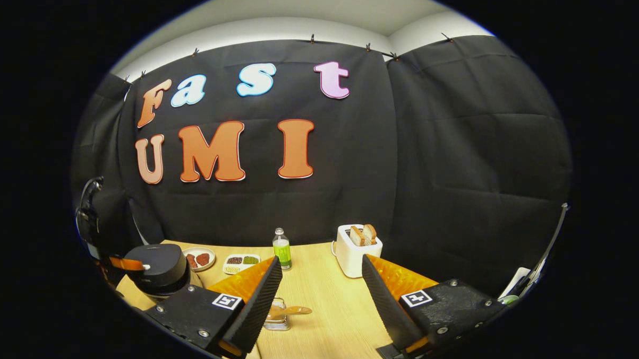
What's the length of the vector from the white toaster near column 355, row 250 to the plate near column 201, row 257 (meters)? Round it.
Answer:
0.70 m
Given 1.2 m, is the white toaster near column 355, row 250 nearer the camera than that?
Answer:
yes
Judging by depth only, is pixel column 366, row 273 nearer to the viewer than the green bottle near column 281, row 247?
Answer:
yes
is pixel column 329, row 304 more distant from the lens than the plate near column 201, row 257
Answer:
no
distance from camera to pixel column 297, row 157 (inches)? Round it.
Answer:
32 in
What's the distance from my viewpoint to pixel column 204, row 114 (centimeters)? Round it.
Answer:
65 cm
